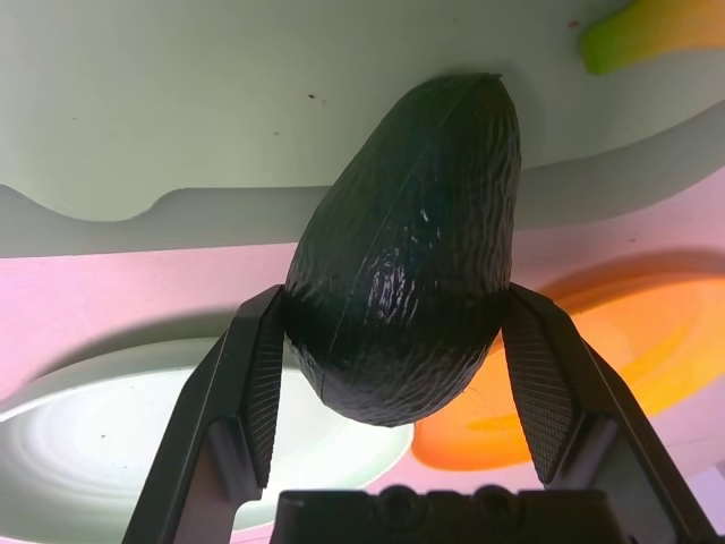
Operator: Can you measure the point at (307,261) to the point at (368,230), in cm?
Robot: 2.0 cm or so.
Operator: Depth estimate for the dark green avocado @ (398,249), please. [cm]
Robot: Approximately 9.9 cm.
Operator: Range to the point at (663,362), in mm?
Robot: It's 270 mm away.
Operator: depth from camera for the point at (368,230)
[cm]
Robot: Estimated at 10.1 cm.
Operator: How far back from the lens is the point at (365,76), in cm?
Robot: Maybe 11.5 cm.
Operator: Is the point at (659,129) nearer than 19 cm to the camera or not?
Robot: Yes
